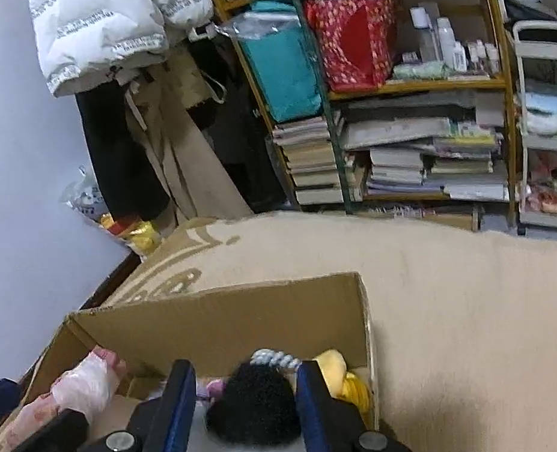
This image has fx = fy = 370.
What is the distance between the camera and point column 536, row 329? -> 25.6 cm, roughly.
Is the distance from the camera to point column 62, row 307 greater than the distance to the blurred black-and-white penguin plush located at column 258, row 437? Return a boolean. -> True
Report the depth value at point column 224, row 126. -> Point column 224, row 126 sits about 112.9 cm away.
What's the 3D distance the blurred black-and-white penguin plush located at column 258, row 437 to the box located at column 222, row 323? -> They're about 17.4 cm apart.
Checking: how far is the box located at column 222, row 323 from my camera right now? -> Maybe 25.5 cm.
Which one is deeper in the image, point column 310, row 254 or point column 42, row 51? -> Farther: point column 42, row 51
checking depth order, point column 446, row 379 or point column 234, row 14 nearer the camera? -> The closer one is point column 446, row 379.
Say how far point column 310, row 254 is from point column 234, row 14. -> Approximately 76.8 cm.
